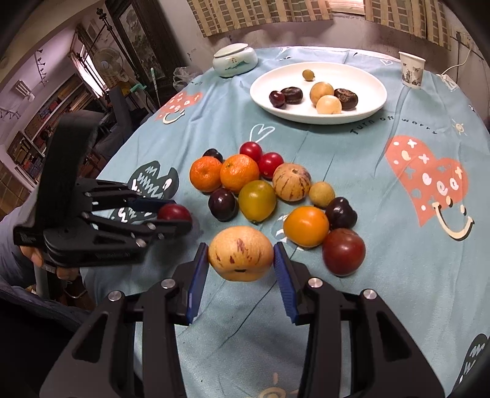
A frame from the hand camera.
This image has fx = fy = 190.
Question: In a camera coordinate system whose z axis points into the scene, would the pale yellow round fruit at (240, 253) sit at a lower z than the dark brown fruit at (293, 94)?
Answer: Yes.

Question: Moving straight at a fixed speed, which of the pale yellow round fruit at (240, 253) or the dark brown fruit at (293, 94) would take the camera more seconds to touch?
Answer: The dark brown fruit.

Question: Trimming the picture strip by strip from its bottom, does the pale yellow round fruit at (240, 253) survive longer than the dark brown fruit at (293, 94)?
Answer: No.

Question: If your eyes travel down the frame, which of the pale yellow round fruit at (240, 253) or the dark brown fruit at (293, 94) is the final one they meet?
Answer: The pale yellow round fruit.

